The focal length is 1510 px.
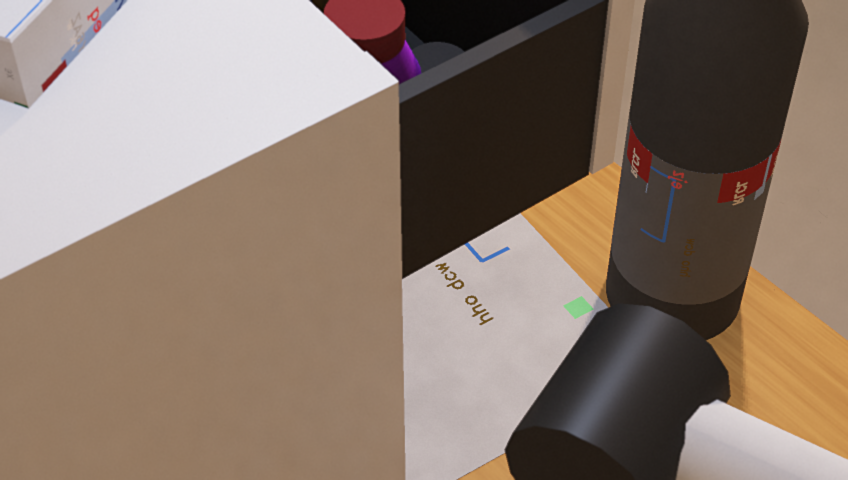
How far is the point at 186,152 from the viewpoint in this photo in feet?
1.504

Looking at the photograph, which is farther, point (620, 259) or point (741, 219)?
point (620, 259)

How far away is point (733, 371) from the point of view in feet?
3.094

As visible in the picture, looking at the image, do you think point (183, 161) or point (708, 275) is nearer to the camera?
point (183, 161)

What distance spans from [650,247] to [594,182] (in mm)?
158

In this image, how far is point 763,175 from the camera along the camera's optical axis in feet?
2.820

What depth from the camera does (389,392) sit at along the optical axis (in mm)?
597

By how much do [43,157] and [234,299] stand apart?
8.0 cm

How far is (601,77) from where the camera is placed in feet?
1.977

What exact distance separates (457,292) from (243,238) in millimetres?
512

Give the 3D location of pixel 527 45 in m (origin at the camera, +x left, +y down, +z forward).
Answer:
(-0.038, -0.072, 0.560)

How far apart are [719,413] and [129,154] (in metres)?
0.203

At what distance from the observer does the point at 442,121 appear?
55.7 cm

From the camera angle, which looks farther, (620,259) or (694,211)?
(620,259)

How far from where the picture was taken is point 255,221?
479 millimetres

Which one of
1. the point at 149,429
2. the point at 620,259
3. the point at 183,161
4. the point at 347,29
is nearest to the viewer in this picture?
the point at 183,161

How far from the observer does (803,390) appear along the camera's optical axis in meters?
0.933

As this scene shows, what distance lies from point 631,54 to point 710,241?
1.357m

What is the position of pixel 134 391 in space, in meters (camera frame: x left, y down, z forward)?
(0.095, 0.050, 0.495)

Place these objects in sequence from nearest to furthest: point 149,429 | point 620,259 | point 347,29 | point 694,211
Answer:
1. point 149,429
2. point 347,29
3. point 694,211
4. point 620,259

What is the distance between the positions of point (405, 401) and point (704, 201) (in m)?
0.221

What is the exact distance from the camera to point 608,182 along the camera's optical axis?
1052 mm

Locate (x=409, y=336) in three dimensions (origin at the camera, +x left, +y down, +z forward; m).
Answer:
(0.009, 0.061, 0.961)
